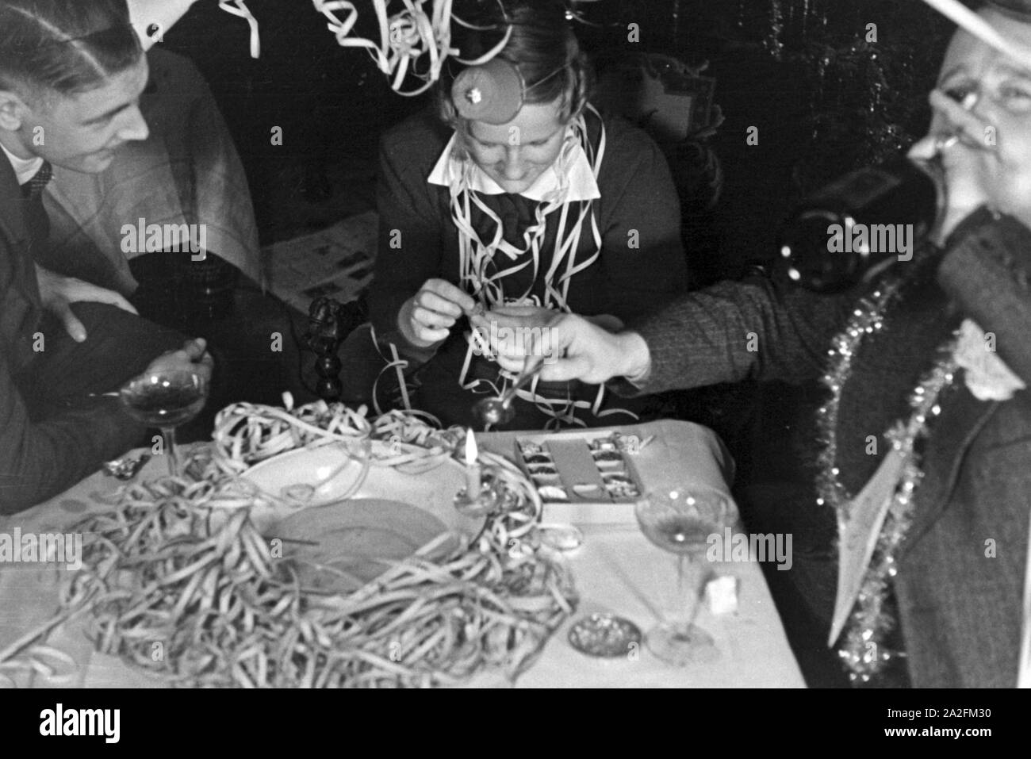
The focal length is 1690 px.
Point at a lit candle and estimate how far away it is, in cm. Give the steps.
Pixel: (471, 466)
Edge pixels: (469, 429), (473, 498)
Apparent size = √((473 − 469)² + (498 − 429)²) = 69 px
Actual size ≈ 7.4 cm
Depth = focal length × actual size ÷ apparent size = 1690 × 7.4 ÷ 69 = 181.2 cm
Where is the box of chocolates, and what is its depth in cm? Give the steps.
Pixel: (584, 473)
Edge pixels: (515, 455), (643, 491)
Apparent size = √((643 − 515)² + (491 − 455)²) = 133 px
Actual size ≈ 14.8 cm
Depth = focal length × actual size ÷ apparent size = 1690 × 14.8 ÷ 133 = 188.1 cm
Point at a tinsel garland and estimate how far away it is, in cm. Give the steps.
Pixel: (900, 508)
Edge pixels: (866, 682), (885, 285)
Apparent size = √((885 − 866)² + (682 − 285)²) = 397 px
Actual size ≈ 42.4 cm
Depth = focal length × actual size ÷ apparent size = 1690 × 42.4 ÷ 397 = 180.5 cm
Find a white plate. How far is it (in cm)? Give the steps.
Pixel: (359, 517)
Edge pixels: (251, 517), (483, 519)
Apparent size = √((483 − 251)² + (519 − 517)²) = 232 px
Actual size ≈ 25.0 cm
Depth = focal length × actual size ÷ apparent size = 1690 × 25.0 ÷ 232 = 182.1 cm
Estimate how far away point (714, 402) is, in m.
2.086
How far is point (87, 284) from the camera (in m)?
2.016
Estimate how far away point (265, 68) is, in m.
1.958
